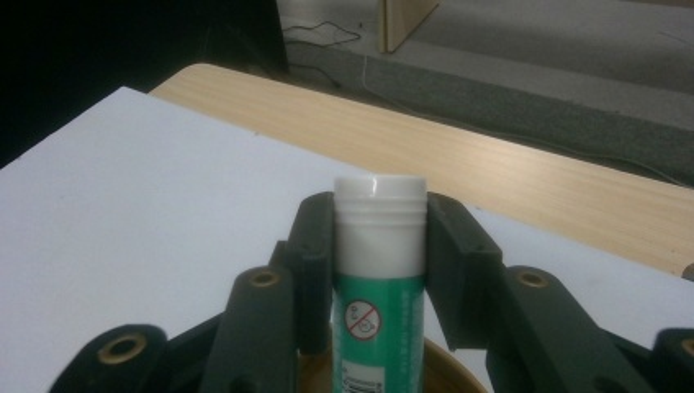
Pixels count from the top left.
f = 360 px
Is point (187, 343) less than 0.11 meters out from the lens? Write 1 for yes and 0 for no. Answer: 1
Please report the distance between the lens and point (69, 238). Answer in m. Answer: about 0.266 meters
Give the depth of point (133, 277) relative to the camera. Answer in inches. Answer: about 9.4 inches
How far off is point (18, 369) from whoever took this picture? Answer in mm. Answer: about 208 millimeters
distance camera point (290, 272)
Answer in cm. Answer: about 6.8 centimeters
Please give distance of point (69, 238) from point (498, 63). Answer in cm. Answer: about 166.9 centimeters
